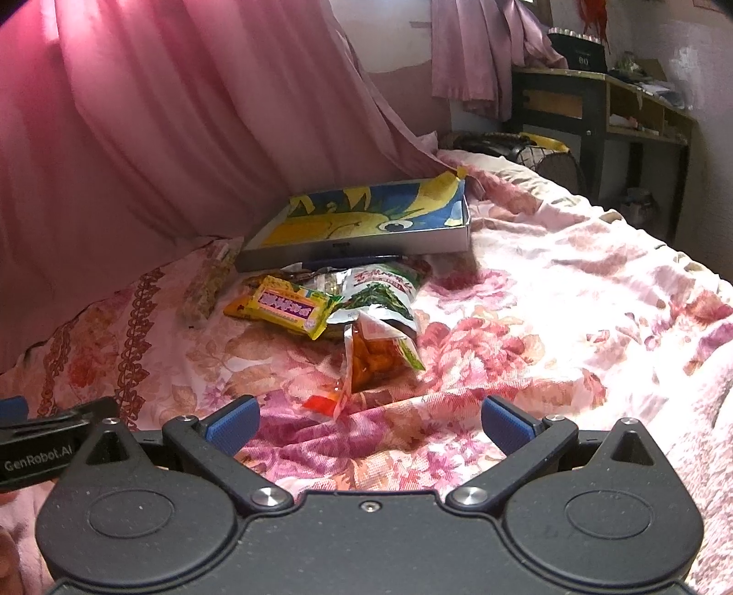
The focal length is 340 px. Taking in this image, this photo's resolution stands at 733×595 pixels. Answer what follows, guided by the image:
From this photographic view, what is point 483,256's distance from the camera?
47.2cm

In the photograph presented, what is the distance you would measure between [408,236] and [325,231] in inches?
7.75

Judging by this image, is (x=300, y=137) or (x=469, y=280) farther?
(x=300, y=137)

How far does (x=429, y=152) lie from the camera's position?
0.626 meters

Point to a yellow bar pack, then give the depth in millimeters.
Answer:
[289,308], 365 millimeters

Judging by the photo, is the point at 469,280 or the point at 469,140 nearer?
the point at 469,280

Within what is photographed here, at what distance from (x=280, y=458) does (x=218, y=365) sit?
0.143m

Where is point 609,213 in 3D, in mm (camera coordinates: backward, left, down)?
(-411, -363, -155)

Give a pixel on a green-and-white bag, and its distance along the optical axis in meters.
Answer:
(381,293), 0.364 meters

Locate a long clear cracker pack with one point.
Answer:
[206, 293]

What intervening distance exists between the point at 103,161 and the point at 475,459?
78.8cm

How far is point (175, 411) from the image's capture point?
0.298 metres

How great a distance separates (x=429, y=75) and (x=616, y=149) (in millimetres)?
1203

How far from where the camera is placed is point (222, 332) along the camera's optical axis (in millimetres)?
394

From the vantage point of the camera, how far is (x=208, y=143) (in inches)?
22.68

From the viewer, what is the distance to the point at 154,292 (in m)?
0.487

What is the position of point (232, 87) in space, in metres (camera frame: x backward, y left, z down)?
(-0.500, 0.258, -0.429)

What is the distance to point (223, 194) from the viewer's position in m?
0.645

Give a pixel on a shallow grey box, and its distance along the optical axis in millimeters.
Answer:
(357, 245), 449 millimeters

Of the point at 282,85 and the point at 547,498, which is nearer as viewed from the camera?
the point at 547,498

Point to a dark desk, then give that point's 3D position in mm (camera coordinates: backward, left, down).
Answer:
(595, 105), at (-597, -566, -527)

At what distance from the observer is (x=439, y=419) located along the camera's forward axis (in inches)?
10.70

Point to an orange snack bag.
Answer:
(373, 359)
